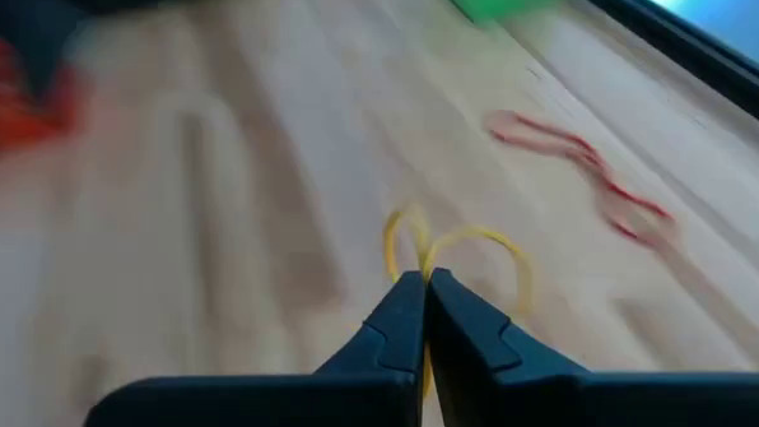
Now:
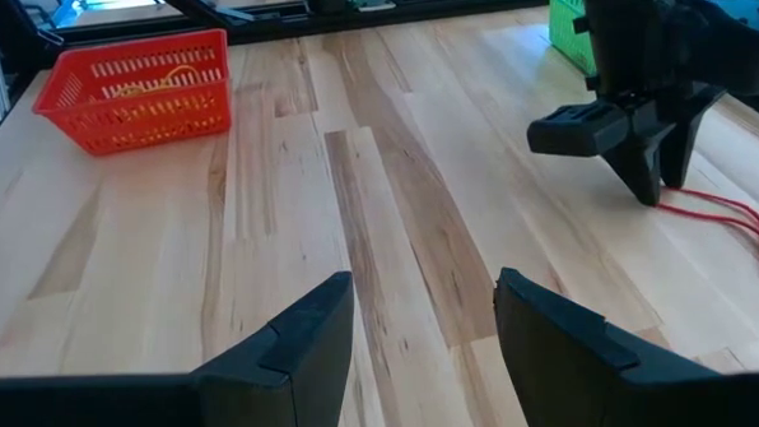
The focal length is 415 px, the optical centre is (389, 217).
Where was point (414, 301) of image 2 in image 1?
[254, 283]
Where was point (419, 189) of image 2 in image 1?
[273, 163]
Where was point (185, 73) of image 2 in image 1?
hidden
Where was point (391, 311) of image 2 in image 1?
[231, 297]
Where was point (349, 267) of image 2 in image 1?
[194, 257]
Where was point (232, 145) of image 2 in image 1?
[86, 143]
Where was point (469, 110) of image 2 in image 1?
[334, 67]
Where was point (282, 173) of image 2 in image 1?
[135, 167]
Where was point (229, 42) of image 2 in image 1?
[90, 24]
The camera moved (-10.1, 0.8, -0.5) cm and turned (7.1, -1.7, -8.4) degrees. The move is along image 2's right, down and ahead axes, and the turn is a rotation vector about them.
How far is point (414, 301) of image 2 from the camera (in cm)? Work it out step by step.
Match in image 1: (254, 283)
Lens distortion: small
With the camera's turn undone = (254, 283) rotated by (-7.1, 1.7, 8.4) degrees = (252, 316)
Shift in x = 252 - 414 = -162 px
Pixels from centre = 252 - 389 = -137 px
Depth = (focal length × move right - pixels from centre × move ahead) / shift = (415 × (-10.1) - (-137) × (-0.5)) / (-162) = (-4191.5 - 68.5) / (-162) = -4260 / (-162) = 26.3 cm
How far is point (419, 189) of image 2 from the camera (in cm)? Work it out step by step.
Match in image 1: (273, 163)
Lens distortion: small
With the camera's turn undone = (273, 163) rotated by (-7.1, 1.7, 8.4) degrees = (293, 200)
Shift in x = 293 - 419 = -126 px
Pixels from centre = 293 - 389 = -96 px
Depth = (focal length × move right - pixels from centre × move ahead) / shift = (415 × (-10.1) - (-96) × (-0.5)) / (-126) = (-4191.5 - 48) / (-126) = -4239.5 / (-126) = 33.6 cm
